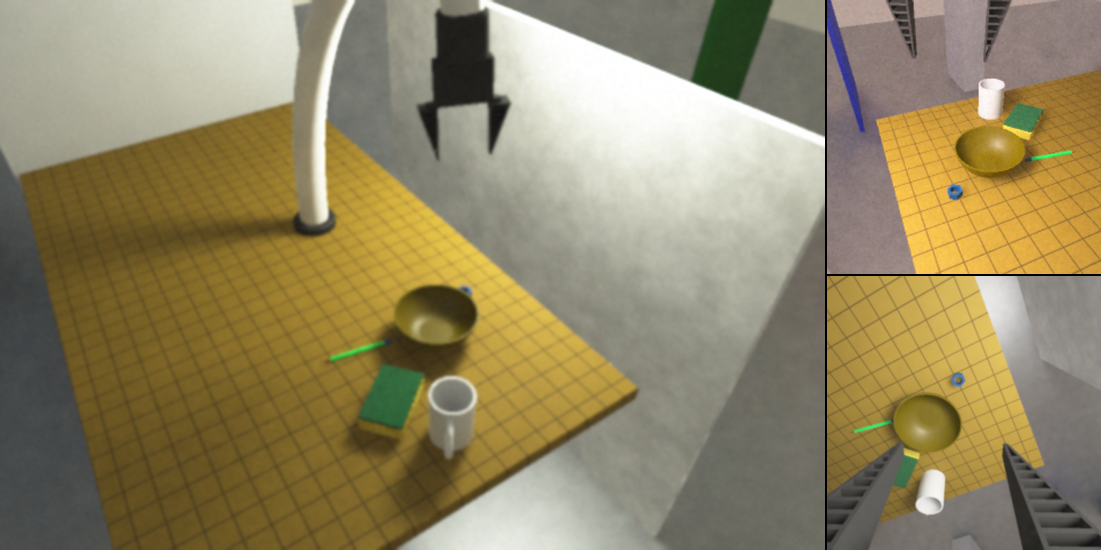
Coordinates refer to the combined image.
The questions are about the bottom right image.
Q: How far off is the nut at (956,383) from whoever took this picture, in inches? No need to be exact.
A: 16
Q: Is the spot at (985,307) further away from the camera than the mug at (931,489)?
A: No
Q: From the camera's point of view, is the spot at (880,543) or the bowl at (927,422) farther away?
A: spot at (880,543)
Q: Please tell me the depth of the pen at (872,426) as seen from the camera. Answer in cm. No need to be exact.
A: 46
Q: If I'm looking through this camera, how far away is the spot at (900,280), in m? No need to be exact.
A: 0.34
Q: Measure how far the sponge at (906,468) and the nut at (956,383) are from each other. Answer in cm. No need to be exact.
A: 25
